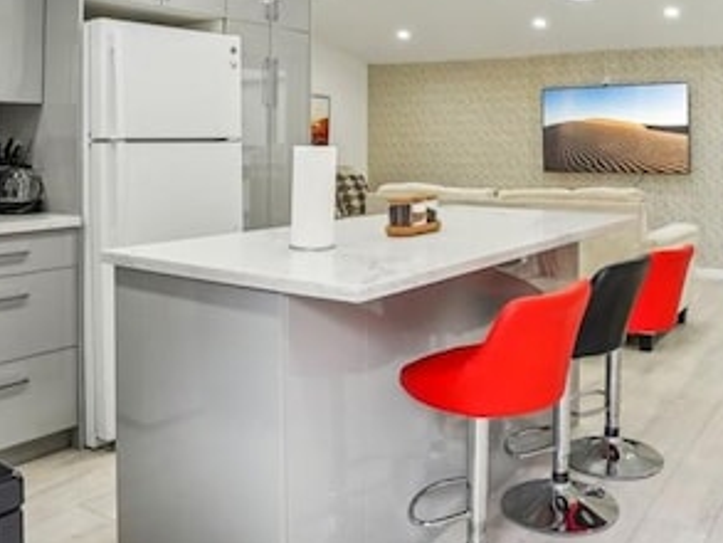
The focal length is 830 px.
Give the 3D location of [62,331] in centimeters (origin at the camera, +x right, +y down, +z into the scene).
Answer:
(-122, 23, 362)

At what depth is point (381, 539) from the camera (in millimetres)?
2447

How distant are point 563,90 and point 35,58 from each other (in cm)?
533

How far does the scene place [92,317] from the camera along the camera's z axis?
11.8 feet

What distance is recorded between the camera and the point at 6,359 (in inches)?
136

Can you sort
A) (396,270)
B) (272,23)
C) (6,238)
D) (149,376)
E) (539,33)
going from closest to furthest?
(396,270), (149,376), (6,238), (272,23), (539,33)

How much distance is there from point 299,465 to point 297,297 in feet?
1.39

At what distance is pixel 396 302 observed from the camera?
95.9 inches

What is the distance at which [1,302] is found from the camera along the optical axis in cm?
342

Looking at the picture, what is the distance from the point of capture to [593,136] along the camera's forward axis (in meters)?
7.60

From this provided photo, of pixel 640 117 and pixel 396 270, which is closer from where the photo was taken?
pixel 396 270

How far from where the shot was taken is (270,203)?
4.34 meters

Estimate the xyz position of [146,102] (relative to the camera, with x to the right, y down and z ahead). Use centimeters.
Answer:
(-89, -72, 354)

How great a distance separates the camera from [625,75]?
741cm

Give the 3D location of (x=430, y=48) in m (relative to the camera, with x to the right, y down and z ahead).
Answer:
(0.70, -2.26, 8.12)

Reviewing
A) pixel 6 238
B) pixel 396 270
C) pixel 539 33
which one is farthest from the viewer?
pixel 539 33

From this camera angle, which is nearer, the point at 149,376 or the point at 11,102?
the point at 149,376

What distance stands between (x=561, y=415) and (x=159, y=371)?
1289 mm

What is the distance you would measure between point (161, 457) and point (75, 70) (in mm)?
1853

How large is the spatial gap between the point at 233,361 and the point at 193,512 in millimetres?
457

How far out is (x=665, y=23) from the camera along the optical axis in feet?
21.1

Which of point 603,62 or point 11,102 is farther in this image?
point 603,62

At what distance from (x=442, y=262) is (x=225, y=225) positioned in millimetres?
2016
